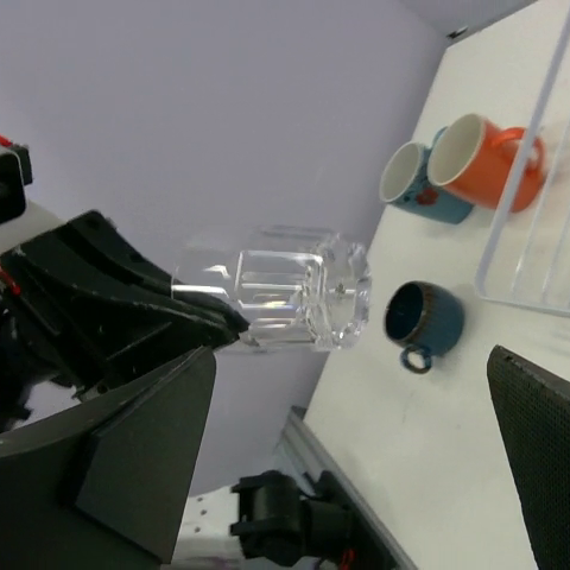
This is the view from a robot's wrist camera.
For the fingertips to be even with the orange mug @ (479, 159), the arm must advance 30.6cm.
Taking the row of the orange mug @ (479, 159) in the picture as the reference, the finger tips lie below it.
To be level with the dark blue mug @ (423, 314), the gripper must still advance 22.2cm.
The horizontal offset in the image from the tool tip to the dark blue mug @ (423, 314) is 7.7cm to the right.
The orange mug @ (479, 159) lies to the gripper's right.
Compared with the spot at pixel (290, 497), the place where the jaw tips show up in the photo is higher.
